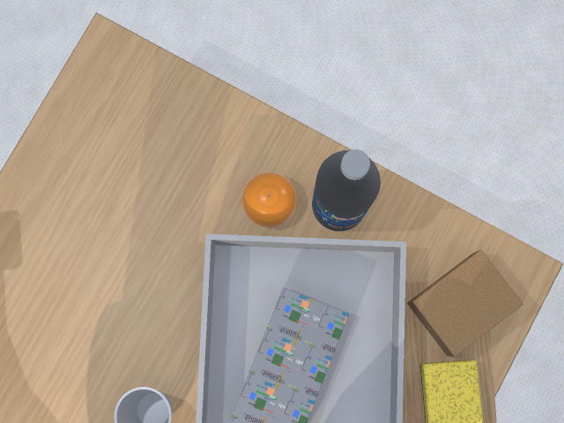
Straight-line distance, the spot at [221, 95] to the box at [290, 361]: 0.38 m.
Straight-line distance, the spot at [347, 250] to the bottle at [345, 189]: 0.23 m.
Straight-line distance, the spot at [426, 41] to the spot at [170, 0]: 0.57 m.
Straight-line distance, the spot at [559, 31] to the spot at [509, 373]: 0.76 m.
